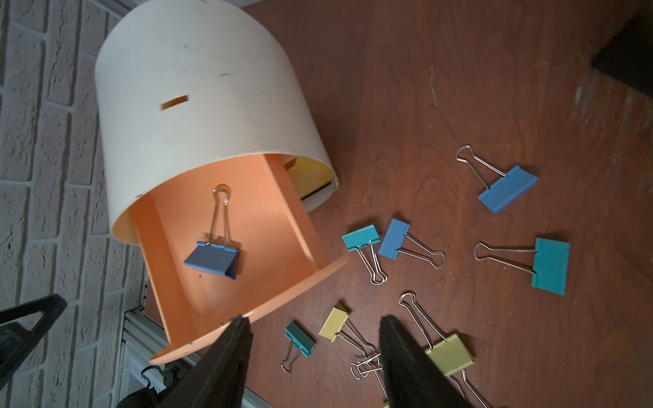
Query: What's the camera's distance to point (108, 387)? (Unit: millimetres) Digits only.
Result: 615
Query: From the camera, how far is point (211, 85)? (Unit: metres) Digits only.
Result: 0.179
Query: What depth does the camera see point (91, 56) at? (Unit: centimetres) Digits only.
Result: 51.1
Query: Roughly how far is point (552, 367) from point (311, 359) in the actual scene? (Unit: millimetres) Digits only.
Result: 302
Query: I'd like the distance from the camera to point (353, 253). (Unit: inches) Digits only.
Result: 13.8
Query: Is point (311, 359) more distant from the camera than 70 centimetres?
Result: no
